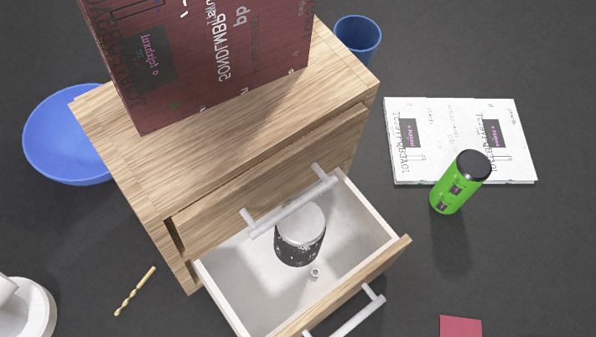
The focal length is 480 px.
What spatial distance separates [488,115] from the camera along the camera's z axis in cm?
86.1

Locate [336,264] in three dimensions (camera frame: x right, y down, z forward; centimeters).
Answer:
(5.8, 14.3, 71.0)

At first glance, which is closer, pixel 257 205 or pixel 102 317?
pixel 257 205

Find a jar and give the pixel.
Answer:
(300,235)

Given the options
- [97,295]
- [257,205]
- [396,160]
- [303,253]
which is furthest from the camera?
[396,160]

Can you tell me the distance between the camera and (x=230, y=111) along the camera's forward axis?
0.493m

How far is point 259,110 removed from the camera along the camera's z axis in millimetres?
497

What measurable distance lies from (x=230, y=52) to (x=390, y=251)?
0.322 meters

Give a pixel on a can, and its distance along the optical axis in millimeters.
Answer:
(460,181), 678 millimeters

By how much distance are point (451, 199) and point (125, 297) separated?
50.2cm

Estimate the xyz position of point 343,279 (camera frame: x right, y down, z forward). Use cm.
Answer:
(5.8, 14.0, 60.3)

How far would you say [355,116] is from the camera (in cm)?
52.6

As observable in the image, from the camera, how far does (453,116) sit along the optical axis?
33.61 inches

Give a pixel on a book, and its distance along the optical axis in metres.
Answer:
(452, 131), 0.839 metres

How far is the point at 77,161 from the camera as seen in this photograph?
2.542 feet

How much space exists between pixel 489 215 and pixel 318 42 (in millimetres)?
442

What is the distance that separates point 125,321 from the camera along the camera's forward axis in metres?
0.673

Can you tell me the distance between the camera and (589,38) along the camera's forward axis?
0.988m

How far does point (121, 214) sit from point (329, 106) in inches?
16.21

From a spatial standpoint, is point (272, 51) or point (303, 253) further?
point (303, 253)
